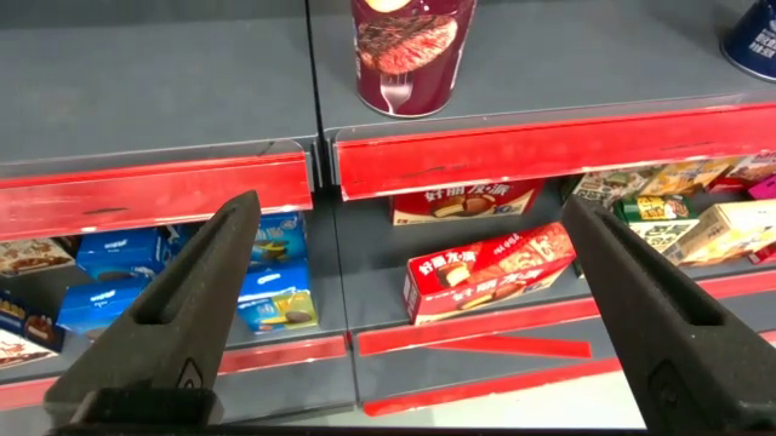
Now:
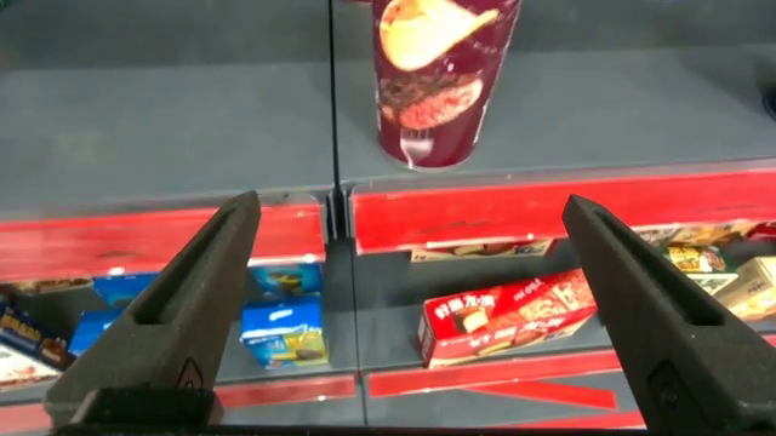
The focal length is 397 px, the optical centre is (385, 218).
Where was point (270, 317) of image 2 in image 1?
[259, 281]
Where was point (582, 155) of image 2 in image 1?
[553, 98]
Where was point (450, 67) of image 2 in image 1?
[426, 8]
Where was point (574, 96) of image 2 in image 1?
[545, 44]
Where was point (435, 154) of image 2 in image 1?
[414, 100]
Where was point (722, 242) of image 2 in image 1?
[686, 194]
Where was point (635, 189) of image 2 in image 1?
[603, 129]
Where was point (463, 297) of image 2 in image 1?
[445, 254]
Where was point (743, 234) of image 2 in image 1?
[705, 185]
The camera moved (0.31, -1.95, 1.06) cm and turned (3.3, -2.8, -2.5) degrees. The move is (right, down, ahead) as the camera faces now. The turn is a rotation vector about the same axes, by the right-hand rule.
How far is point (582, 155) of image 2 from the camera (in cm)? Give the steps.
Match in image 1: (553, 98)
Lens distortion: small
Corrected for the turn = (553, 98) rotated by (-3.3, 2.8, 2.5) degrees = (578, 128)
Disparity in y = 128 − 155 = -27 px
Pixels from centre = 128 − 218 = -90 px
Depth = (focal length × move down − pixels from centre × move ahead) / disparity = (397 × (-1.95) − (-90) × 1.06) / (-27) = (-774.15 − (-95.4)) / (-27) = -678.75 / (-27) = 25.1 cm
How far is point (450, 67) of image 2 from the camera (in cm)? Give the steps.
Match in image 1: (426, 8)
Lens distortion: small
Corrected for the turn = (426, 8) rotated by (-3.3, 2.8, 2.5) degrees = (453, 37)
Disparity in y = 37 − 67 = -30 px
Pixels from centre = 37 − 218 = -181 px
Depth = (focal length × move down − pixels from centre × move ahead) / disparity = (397 × (-1.95) − (-181) × 1.06) / (-30) = (-774.15 − (-191.86)) / (-30) = -582.29 / (-30) = 19.4 cm
